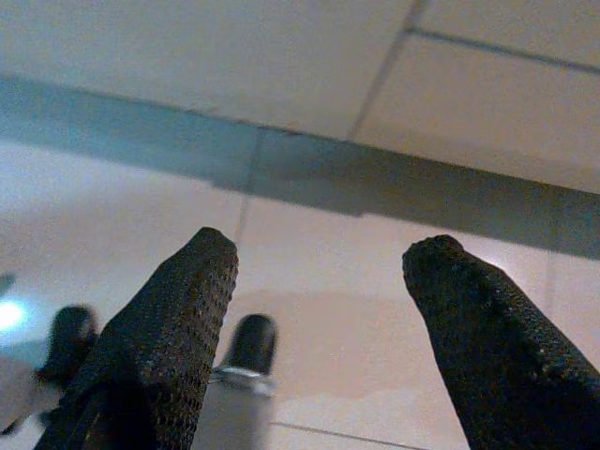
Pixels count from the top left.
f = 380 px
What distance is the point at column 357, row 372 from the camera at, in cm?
64.0 centimetres
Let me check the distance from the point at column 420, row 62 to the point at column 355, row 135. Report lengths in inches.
8.2 inches
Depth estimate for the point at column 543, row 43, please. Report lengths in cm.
32.6 centimetres
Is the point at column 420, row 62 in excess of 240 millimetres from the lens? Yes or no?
yes
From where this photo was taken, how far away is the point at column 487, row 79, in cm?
39.0 centimetres
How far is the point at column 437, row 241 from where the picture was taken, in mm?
96 millimetres
